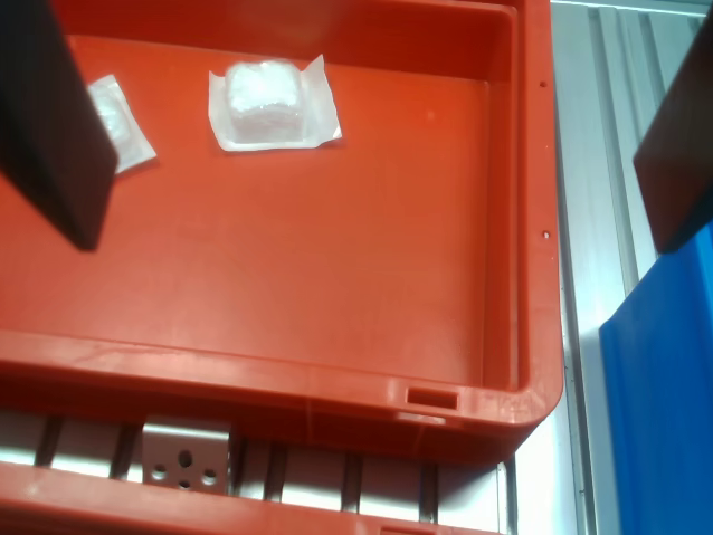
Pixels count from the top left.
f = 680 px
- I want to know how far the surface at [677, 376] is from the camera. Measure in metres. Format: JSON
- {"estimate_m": 0.309}
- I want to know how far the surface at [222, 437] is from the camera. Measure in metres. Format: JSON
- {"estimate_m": 0.318}
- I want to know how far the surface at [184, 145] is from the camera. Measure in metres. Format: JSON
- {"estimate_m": 0.454}
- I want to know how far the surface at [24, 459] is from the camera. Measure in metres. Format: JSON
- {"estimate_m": 0.349}
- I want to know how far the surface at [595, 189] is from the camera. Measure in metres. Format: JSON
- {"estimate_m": 0.457}
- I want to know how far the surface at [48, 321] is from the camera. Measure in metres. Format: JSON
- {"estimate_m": 0.387}
